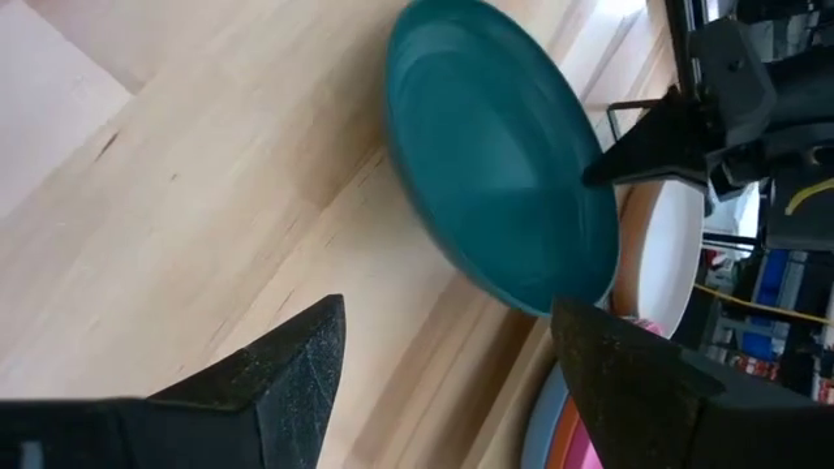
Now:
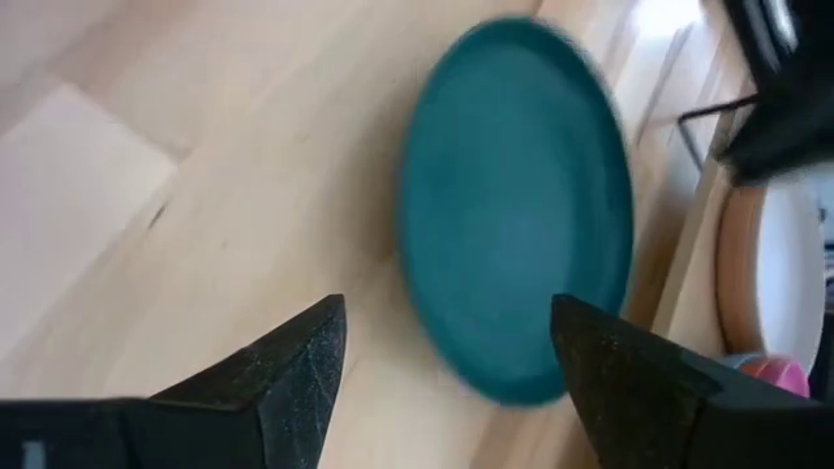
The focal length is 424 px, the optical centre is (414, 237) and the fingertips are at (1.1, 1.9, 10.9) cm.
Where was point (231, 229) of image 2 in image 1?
[182, 163]
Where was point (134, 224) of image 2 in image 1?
[87, 147]
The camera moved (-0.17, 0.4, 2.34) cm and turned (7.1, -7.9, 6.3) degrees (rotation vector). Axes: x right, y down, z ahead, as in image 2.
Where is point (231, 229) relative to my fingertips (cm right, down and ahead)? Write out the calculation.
In image 1: (182, 163)
Lens distortion: small, but the shift is too small to rely on once the turn is undone
Estimated depth ~ 16.1 cm
Right of the camera = (x - centre x) * depth / focal length = (231 - 414) * 16.1 / 424 = -6.9 cm
Down from the camera = (y - centre y) * depth / focal length = (229 - 237) * 16.1 / 424 = -0.3 cm
Offset = (right, down, depth) - fingertips = (-6.9, -0.3, 16.1) - (1.1, 1.9, 10.9) = (-8.0, -2.2, 5.2) cm
If I closed now, would that point be between the fingertips? no
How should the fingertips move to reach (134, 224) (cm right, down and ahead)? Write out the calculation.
In image 1: (87, 147)
Lens distortion: small
Without the rotation = (87, 147) rotated by (-7.1, 7.9, -6.3) degrees = (171, 236)
Parallax in x = 171 - 134 = 37 px
Pixels from centre = 171 - 414 = -243 px
Depth = (focal length * move right - pixels from centre * move ahead) / parallax = (424 * (-0.17) - (-243) * 2.34) / 37 = (-72.08 - (-568.62)) / 37 = 496.54 / 37 = 13.4 cm
Right of the camera = (x - centre x) * depth / focal length = (134 - 414) * 13.4 / 424 = -8.8 cm
Down from the camera = (y - centre y) * depth / focal length = (224 - 237) * 13.4 / 424 = -0.4 cm
Offset = (right, down, depth) - fingertips = (-8.8, -0.4, 13.4) - (1.1, 1.9, 10.9) = (-9.9, -2.3, 2.5) cm
If I closed now, would that point be between the fingertips? no
